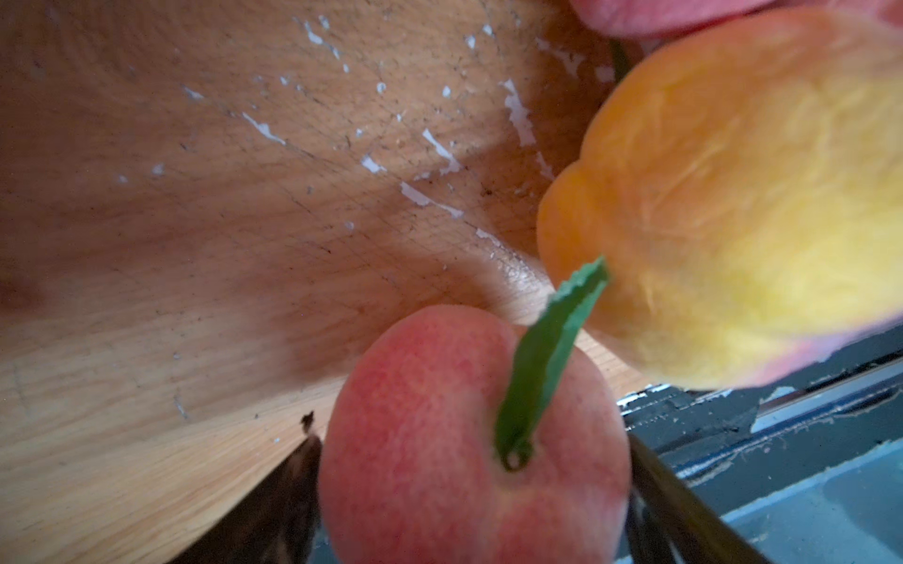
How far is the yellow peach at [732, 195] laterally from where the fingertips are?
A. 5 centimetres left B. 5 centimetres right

B. 5 centimetres right

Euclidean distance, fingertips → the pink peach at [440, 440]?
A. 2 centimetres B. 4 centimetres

B. 4 centimetres

